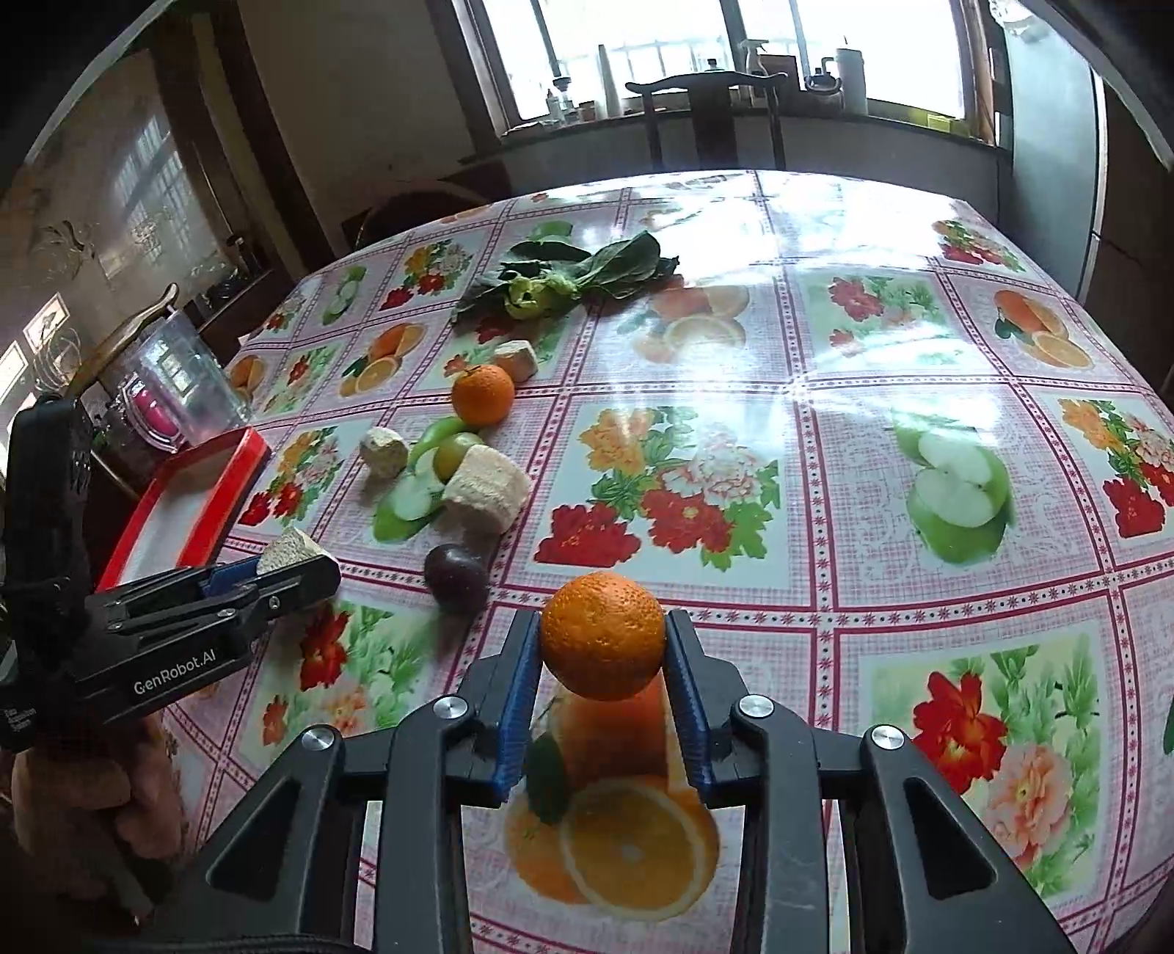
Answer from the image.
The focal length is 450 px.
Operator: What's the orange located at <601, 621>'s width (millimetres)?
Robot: 30 millimetres.
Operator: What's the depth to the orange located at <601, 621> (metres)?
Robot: 0.10 metres.
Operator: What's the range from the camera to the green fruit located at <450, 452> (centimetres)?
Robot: 20 centimetres.
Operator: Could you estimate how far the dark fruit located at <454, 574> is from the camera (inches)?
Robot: 6 inches.
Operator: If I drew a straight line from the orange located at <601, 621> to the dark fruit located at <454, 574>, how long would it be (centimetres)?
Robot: 7 centimetres.
